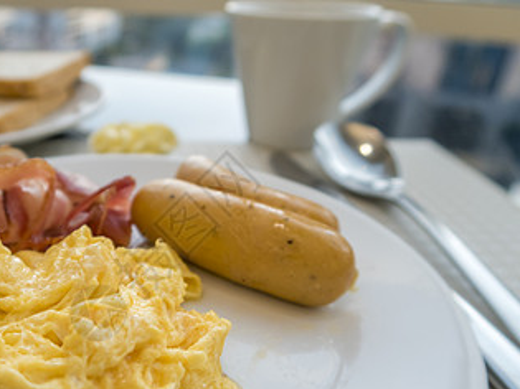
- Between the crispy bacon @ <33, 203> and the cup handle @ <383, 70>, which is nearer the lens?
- Going with the crispy bacon.
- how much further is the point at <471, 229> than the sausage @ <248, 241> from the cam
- 66 millimetres more distance.
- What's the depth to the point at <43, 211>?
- Maybe 268 millimetres.
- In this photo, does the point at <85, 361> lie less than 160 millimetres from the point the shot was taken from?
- Nope
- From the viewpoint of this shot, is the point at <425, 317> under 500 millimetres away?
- Yep
